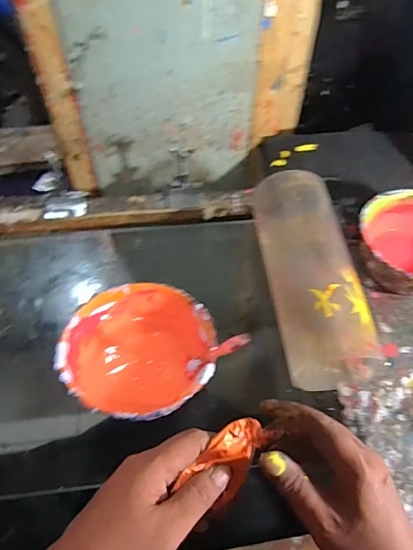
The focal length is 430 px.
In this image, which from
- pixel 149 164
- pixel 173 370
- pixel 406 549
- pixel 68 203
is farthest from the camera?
pixel 149 164

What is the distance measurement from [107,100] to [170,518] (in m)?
0.671

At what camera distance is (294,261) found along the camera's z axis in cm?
60.6

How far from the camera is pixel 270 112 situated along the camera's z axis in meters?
0.818

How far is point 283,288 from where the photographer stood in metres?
0.587

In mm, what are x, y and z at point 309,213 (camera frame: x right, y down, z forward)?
(157, -83, 658)

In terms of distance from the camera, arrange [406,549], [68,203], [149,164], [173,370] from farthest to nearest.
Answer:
[149,164], [68,203], [173,370], [406,549]

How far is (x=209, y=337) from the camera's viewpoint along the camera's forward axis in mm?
508

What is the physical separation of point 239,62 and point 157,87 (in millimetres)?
137

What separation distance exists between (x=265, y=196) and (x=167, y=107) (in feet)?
0.783

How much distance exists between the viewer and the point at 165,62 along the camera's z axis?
0.733 meters

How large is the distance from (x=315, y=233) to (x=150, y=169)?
37.5 centimetres

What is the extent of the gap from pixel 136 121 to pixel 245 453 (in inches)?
24.74

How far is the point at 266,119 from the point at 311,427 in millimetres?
634

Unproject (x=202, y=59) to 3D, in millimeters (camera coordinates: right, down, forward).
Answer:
(-2, -323, 735)

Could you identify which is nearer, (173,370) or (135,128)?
(173,370)

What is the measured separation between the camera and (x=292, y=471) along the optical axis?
0.310 m

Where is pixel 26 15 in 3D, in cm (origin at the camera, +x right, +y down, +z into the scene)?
(-23.9, -33.9, 66.2)

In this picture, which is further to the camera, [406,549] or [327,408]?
[327,408]

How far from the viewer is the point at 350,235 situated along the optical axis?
71.1 centimetres

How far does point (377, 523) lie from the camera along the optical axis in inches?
11.07

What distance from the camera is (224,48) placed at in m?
0.730

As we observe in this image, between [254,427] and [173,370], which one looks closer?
[254,427]
